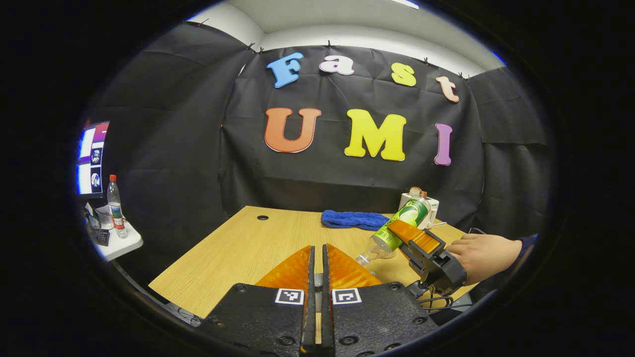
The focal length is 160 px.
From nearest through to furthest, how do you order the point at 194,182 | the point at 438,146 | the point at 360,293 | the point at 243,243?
the point at 360,293
the point at 243,243
the point at 194,182
the point at 438,146

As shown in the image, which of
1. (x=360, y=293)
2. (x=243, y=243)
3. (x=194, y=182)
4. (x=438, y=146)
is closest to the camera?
(x=360, y=293)

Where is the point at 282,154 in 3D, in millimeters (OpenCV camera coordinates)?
(-182, -160, 788)

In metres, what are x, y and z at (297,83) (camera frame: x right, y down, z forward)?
(-0.119, -0.685, 0.782)

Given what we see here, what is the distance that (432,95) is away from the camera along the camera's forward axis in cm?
67.8

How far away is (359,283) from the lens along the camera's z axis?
0.250ft

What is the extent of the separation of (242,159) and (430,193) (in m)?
1.07

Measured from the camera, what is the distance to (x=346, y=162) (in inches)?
30.45

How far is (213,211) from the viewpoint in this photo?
731mm

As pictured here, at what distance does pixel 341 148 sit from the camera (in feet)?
2.54

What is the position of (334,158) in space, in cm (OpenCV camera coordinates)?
(8.5, -13.6, 77.8)

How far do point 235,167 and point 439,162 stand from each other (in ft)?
3.76

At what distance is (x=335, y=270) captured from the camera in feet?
0.32

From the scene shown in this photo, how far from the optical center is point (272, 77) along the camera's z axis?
0.78m

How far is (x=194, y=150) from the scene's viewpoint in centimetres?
60.0

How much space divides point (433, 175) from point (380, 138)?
0.40 meters

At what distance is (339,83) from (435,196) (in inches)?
37.09

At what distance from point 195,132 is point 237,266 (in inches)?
28.17

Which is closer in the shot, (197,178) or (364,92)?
(197,178)

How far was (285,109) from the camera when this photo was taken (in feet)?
2.60

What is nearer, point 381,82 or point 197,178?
point 197,178

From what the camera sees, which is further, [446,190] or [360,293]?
[446,190]

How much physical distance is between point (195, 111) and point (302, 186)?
0.73 metres
